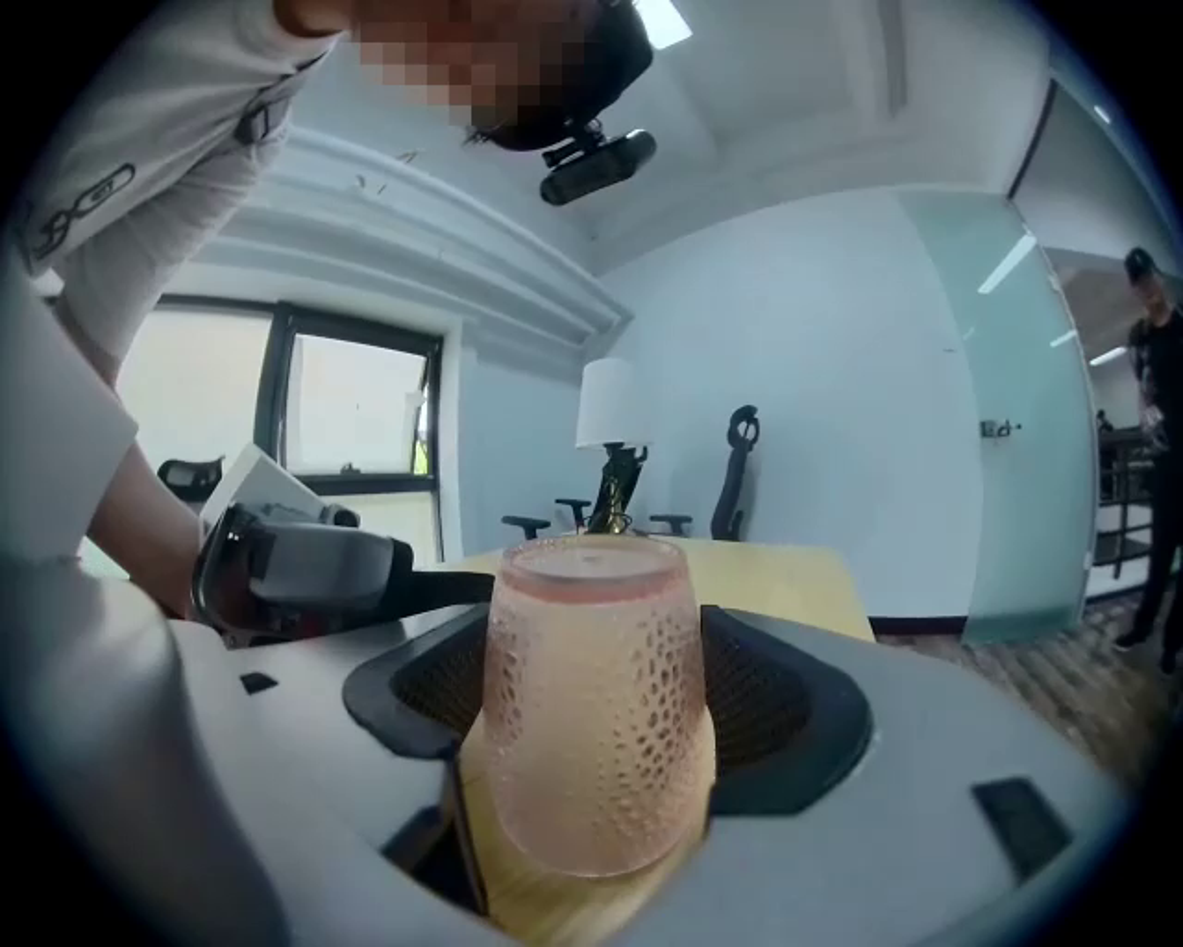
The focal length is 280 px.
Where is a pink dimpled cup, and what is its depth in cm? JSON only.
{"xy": [594, 659], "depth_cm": 6.1}
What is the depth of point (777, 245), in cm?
116.0
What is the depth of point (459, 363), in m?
1.315
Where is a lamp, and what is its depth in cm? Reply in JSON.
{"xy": [614, 422], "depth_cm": 50.1}
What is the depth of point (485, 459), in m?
1.459
